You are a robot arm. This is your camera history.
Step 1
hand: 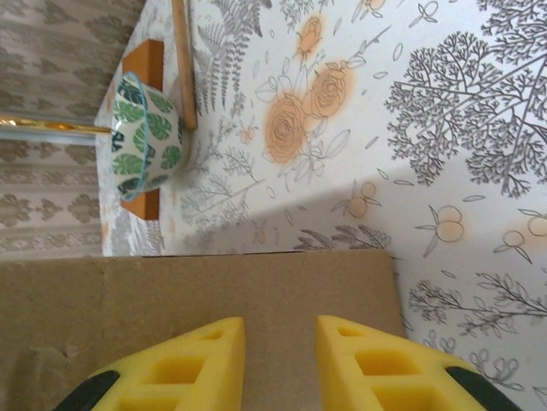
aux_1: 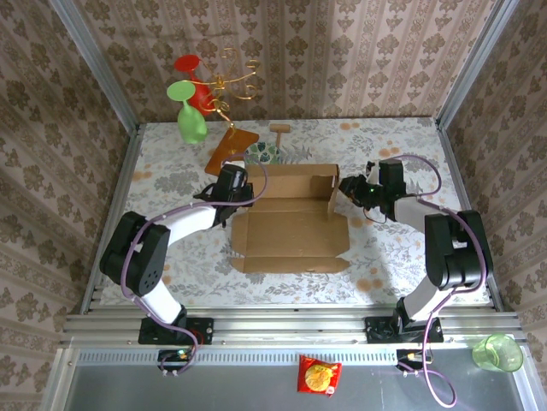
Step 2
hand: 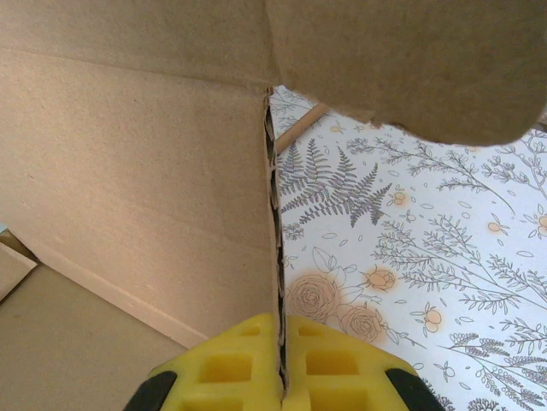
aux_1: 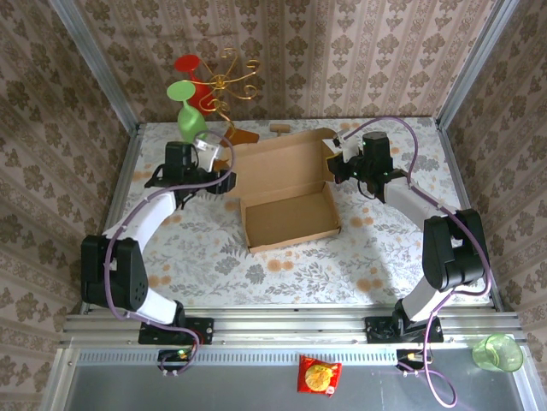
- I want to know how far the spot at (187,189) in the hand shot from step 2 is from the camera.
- 9.4 centimetres
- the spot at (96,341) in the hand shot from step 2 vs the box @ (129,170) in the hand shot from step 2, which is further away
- the spot at (96,341) in the hand shot from step 2
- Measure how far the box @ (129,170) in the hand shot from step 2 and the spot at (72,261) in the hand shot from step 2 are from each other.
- 17.0 centimetres
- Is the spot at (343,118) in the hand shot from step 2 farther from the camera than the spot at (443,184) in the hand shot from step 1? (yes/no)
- yes
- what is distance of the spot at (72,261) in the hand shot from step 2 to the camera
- 23.4 centimetres
